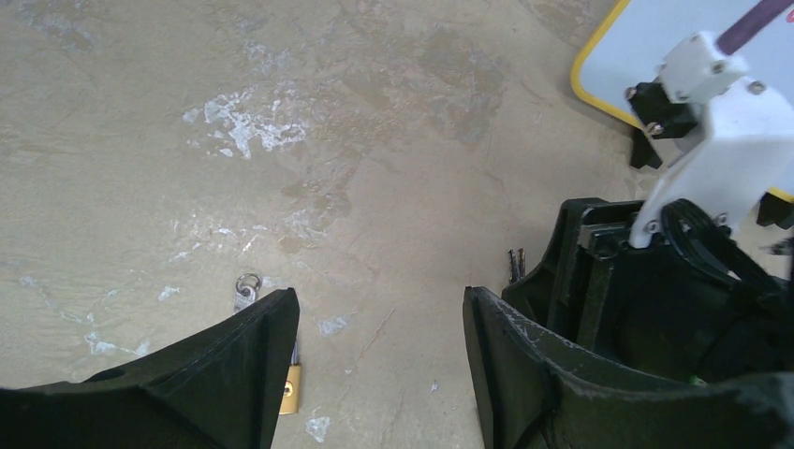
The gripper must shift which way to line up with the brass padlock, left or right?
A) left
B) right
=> A) left
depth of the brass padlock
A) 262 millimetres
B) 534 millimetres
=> A) 262 millimetres
